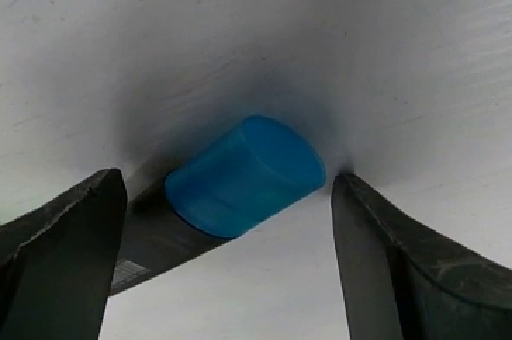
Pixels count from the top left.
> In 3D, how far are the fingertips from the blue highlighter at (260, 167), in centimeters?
2.6cm
